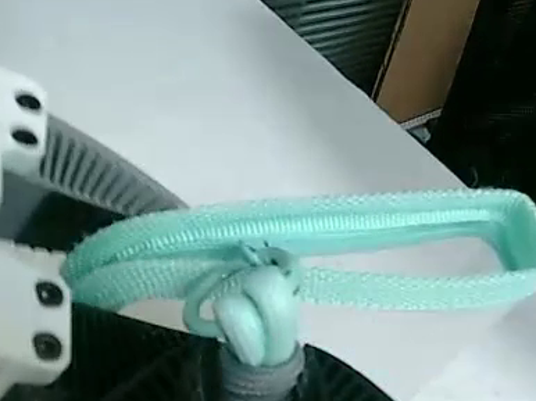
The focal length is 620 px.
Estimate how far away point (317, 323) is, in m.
0.393
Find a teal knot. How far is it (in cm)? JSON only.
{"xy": [253, 292], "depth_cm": 11.9}
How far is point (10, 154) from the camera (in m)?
0.133
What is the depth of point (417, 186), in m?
0.510
